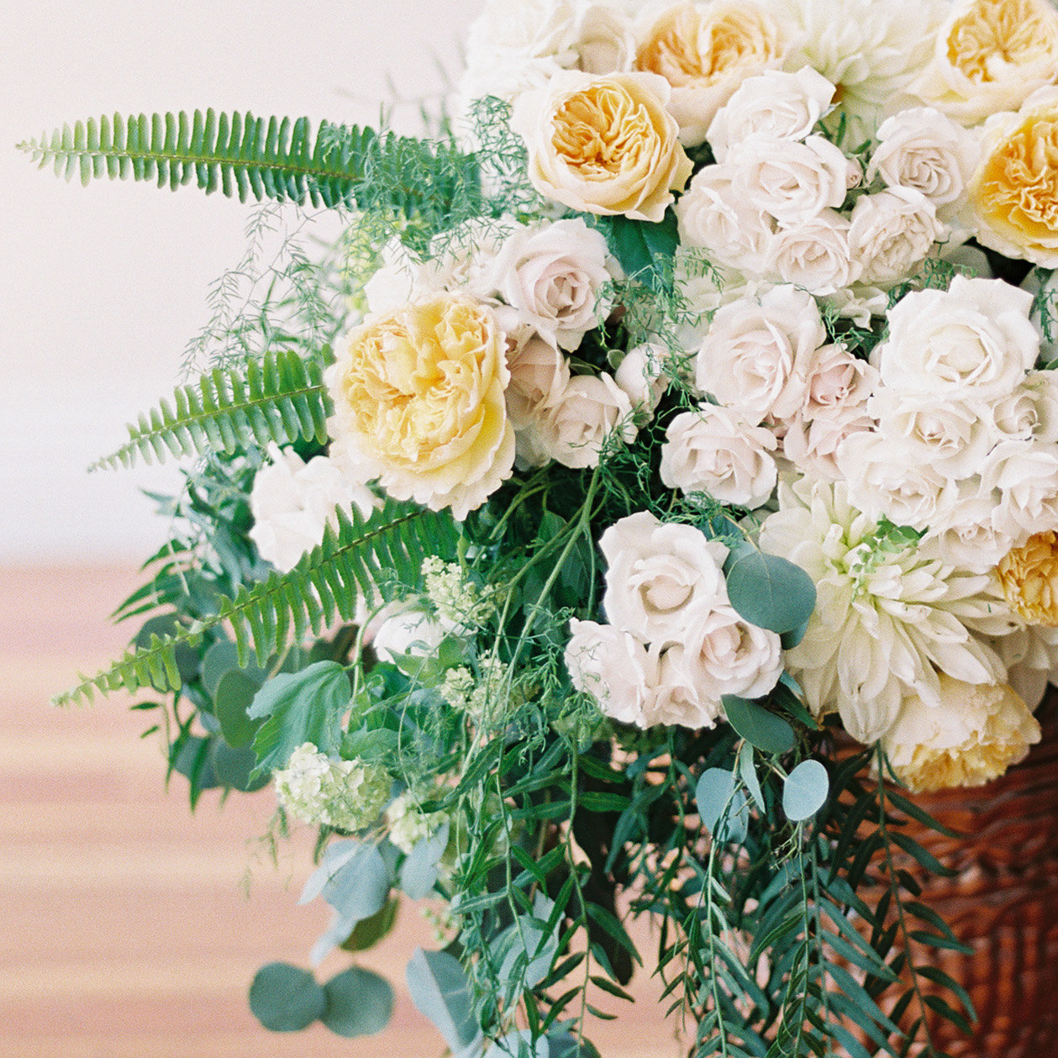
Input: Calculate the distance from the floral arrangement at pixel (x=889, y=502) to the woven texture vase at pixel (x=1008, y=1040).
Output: I get 0.33 metres.
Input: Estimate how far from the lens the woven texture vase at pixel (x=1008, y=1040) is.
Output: I'd say 1.65 metres.
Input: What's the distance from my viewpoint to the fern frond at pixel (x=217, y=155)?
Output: 1.53 metres.
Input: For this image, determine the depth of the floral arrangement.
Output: It's about 1.47 metres away.
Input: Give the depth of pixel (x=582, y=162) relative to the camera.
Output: Looks like 1.50 metres.
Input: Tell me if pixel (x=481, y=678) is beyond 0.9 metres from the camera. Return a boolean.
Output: true
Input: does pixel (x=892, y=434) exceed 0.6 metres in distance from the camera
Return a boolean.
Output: true
